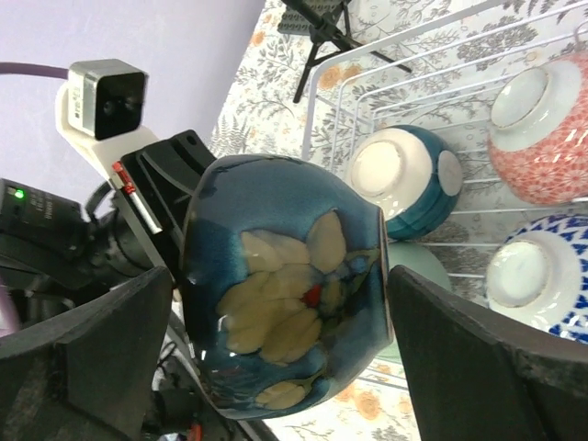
Compared with the jaws, the pink bowl at [576, 121] is off to the right.
The arm's lateral step to align the jaws with the floral bowl at [284, 261] is 0.2cm to the right.
The approach-axis offset between the TCP and the pink bowl at [576, 121] is 12.8cm.
